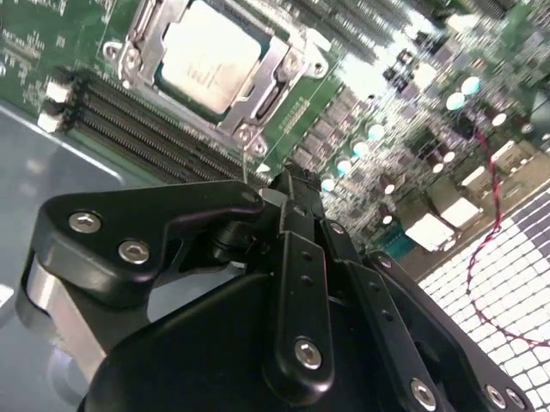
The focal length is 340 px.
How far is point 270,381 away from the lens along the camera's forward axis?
60 mm

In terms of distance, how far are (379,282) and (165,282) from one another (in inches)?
2.33

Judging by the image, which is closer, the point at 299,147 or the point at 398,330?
the point at 398,330

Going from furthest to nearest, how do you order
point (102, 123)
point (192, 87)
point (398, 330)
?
point (102, 123) > point (192, 87) > point (398, 330)

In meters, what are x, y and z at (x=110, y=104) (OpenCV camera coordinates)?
(-0.093, -0.057, 0.193)

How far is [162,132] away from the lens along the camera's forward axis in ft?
0.657

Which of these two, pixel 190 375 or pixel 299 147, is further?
pixel 299 147

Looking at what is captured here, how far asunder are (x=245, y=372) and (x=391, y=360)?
30 mm

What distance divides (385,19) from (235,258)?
132mm

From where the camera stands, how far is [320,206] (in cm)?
13.7

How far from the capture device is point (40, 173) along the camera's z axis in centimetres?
18.2

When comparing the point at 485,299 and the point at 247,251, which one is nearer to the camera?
the point at 247,251

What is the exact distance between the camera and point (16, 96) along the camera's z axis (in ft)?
0.647

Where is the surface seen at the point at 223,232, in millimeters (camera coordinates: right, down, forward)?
(-15, 9, 105)

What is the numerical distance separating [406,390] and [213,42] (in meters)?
0.162

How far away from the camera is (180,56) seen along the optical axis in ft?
0.558

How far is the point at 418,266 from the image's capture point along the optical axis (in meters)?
0.205

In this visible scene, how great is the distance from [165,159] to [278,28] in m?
0.101

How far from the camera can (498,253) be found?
16.4 centimetres

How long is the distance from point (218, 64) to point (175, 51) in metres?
0.022

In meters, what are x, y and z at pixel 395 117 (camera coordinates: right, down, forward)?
(0.067, -0.048, 0.185)

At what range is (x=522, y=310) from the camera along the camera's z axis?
0.141 meters

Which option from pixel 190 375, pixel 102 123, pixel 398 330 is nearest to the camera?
pixel 190 375
